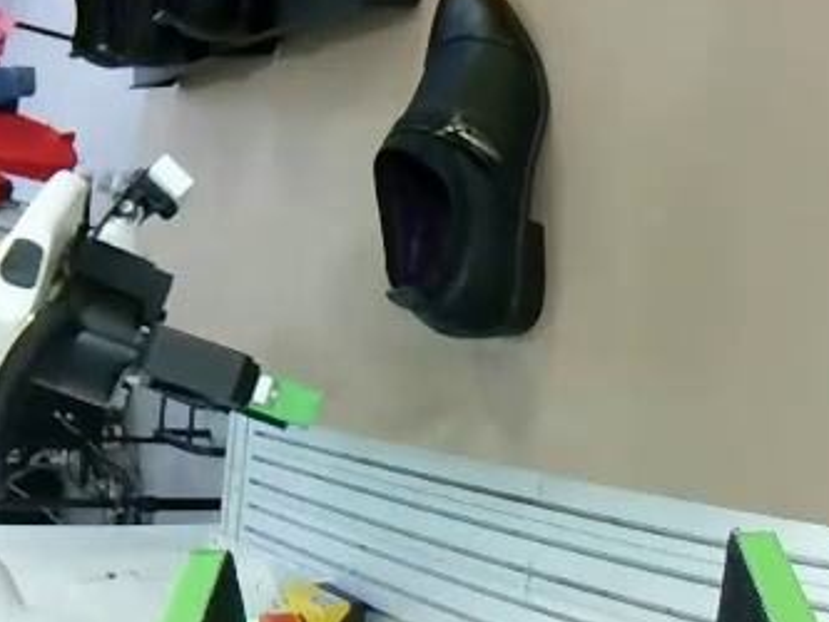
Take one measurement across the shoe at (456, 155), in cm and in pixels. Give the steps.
Real span ≈ 10.3 cm
Opposite edges: (379, 154), (536, 158)
Span in the image = √((536 − 379)² + (158 − 154)²) = 157 px
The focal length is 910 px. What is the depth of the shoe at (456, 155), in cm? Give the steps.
Distance from the camera = focal length × real span / span in the image = 910 × 10.3 / 157 = 59.7 cm
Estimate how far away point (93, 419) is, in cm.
307.5
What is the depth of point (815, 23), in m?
0.48
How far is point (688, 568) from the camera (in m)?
0.66
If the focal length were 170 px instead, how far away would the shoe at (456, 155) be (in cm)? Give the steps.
Distance from the camera = focal length × real span / span in the image = 170 × 10.3 / 157 = 11.2 cm
